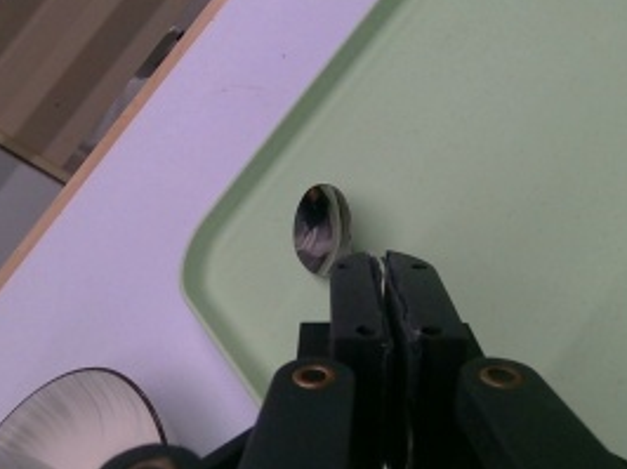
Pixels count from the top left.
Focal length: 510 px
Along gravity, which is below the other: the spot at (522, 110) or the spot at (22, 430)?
The spot at (522, 110) is lower.
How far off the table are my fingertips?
I'd estimate 5.9 centimeters.
